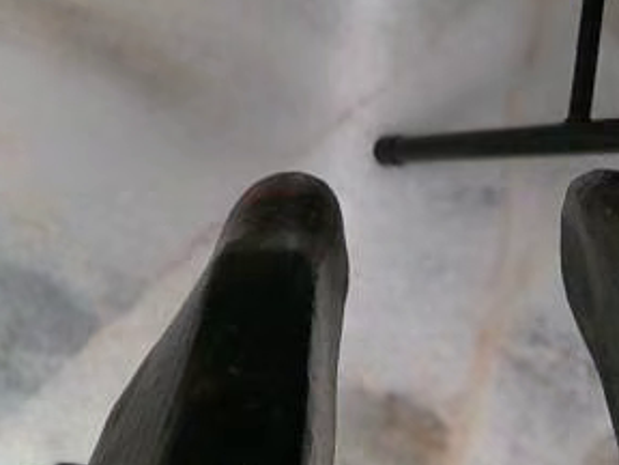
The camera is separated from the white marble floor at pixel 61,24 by 26.2 in.
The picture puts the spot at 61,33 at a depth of 26.2 in.
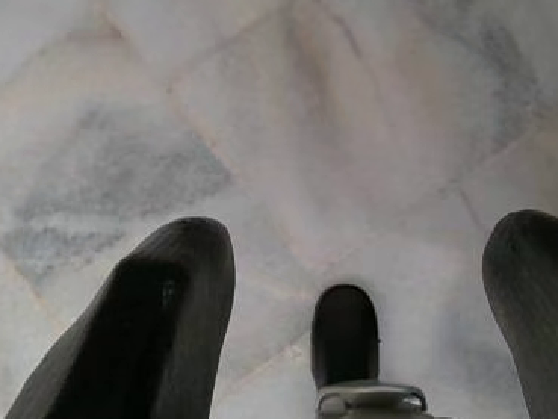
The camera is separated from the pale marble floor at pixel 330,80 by 27.9 in.
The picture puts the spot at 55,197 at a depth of 28.1 in.
